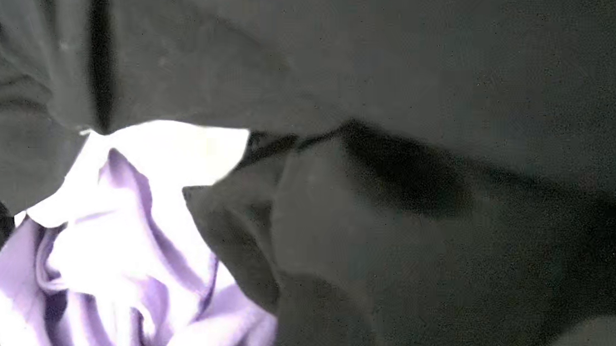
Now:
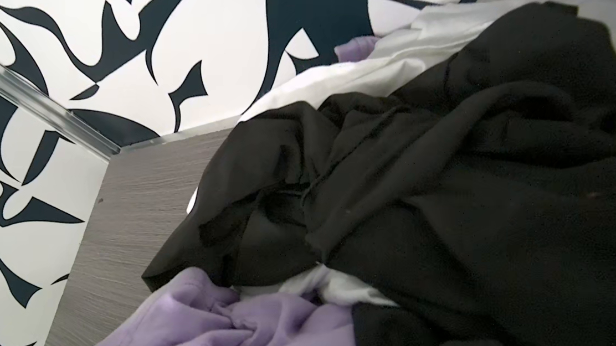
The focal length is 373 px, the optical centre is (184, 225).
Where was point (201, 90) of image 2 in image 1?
out of view
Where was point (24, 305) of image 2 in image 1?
out of view
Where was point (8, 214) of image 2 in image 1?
out of view
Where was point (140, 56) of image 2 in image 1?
out of view
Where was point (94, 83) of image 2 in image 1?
out of view
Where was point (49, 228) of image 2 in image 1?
out of view
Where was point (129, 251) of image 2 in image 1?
out of view
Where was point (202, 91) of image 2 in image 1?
out of view
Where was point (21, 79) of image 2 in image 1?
out of view
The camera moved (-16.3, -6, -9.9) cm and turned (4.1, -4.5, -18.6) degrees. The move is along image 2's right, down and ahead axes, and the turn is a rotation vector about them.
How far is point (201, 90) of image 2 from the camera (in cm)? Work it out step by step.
Match in image 1: out of view, so can't triangulate
Depth ~ 50.8 cm
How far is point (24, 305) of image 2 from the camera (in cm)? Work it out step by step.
Match in image 1: out of view, so can't triangulate
Depth ~ 68.7 cm
